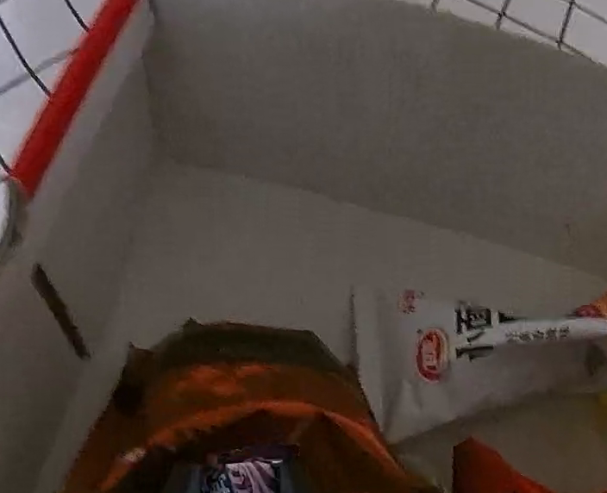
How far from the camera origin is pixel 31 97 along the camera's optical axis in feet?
0.95

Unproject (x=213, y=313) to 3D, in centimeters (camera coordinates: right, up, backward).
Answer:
(-3.5, -2.6, -25.0)

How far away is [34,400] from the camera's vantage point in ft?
0.62

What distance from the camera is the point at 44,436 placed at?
206mm

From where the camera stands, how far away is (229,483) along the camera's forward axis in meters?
0.12

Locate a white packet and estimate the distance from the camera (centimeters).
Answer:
[468, 364], 21.0 centimeters

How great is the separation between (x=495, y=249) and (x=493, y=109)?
7.8 cm

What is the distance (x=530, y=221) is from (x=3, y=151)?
0.779 feet

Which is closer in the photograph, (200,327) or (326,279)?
(200,327)

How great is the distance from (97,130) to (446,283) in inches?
6.03

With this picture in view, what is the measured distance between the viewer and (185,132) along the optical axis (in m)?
0.26

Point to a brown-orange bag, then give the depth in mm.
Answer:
(235, 390), 169 mm

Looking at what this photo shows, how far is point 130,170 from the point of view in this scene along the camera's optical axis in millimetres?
231

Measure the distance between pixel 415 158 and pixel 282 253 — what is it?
0.217ft

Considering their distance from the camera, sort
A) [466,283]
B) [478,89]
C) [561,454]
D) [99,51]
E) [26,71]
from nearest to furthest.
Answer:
[99,51] < [478,89] < [561,454] < [466,283] < [26,71]

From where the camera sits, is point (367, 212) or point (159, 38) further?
point (367, 212)

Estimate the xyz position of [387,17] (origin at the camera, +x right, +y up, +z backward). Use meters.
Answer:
(0.028, 0.074, -0.199)

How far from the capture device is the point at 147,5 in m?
0.20

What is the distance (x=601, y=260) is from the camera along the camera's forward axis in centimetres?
26.6
